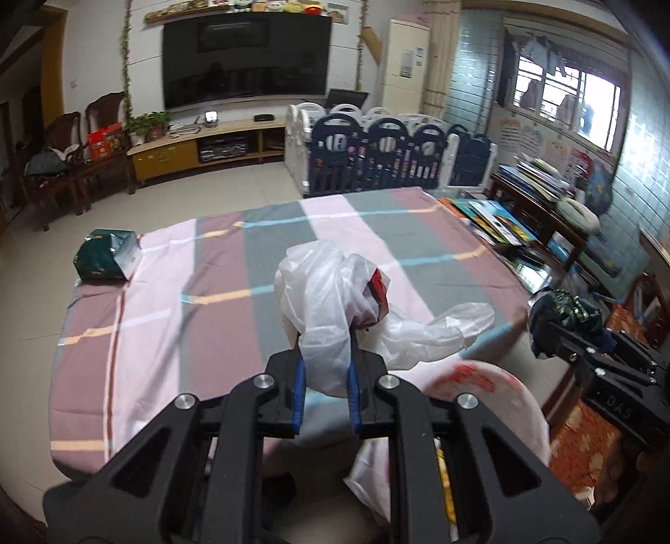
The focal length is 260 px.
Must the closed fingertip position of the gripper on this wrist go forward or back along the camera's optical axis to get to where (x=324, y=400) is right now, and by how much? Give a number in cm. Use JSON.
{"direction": "forward", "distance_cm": 16.0}

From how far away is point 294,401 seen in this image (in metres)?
0.073

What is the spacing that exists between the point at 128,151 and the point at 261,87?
139.7 centimetres

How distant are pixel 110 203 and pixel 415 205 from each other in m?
2.438

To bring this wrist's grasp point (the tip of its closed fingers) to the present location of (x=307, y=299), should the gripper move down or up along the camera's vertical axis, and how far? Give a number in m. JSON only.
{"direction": "up", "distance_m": 0.022}

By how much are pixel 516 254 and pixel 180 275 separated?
823mm

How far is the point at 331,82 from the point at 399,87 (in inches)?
28.79

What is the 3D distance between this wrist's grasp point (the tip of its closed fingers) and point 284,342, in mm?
241

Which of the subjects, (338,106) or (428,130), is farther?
(338,106)

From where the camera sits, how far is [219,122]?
2.114 metres

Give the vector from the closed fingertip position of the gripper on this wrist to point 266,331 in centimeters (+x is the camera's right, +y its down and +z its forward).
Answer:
(-8.4, 5.7, 23.5)

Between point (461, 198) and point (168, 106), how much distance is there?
8.477ft

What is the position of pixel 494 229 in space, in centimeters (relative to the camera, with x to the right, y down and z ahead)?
(47.0, -11.0, 59.2)

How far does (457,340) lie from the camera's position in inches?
4.69

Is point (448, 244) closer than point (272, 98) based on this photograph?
Yes

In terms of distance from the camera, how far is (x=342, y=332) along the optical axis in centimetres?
9.7

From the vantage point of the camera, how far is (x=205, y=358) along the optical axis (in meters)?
0.319

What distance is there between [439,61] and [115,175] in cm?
368.7

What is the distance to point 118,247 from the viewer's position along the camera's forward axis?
0.387 metres

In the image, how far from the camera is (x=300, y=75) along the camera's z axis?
2.069 m

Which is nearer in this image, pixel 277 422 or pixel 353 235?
pixel 277 422

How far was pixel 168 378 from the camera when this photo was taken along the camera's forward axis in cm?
28.4

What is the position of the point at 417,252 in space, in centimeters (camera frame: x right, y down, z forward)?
(20.4, -3.7, 53.8)

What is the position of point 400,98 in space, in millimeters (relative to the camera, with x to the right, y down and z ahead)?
(801, -1802, 2204)

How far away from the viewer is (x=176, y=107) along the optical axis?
5.986 feet

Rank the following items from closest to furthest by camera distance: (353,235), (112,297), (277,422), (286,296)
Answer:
(277,422) < (286,296) < (112,297) < (353,235)

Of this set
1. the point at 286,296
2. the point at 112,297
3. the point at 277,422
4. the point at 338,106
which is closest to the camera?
the point at 277,422
